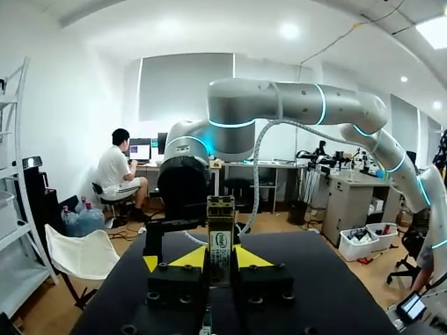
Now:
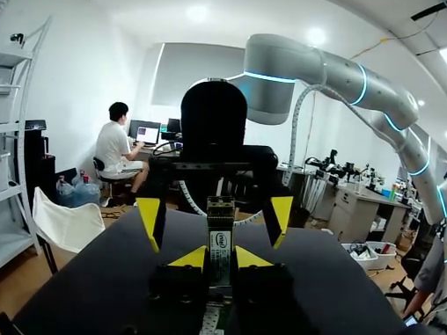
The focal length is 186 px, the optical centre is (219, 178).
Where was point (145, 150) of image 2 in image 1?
[141, 168]
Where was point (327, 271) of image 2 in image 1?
[310, 270]
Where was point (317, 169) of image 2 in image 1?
[308, 161]
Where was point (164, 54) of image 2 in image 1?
[144, 70]
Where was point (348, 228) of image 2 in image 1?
[345, 215]
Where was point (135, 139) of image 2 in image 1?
[128, 158]
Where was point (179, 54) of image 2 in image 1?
[158, 67]
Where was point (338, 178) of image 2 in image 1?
[329, 168]
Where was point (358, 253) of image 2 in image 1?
[359, 238]
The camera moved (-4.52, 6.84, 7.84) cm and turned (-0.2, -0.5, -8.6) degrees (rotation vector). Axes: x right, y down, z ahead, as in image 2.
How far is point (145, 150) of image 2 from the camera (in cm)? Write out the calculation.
Match in image 1: (141, 168)
Lens distortion: too large to triangulate
Estimated depth ≈ 223.7 cm
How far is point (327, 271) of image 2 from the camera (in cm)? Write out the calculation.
Match in image 1: (310, 270)
Lens distortion: too large to triangulate
Estimated depth ≈ 35.4 cm
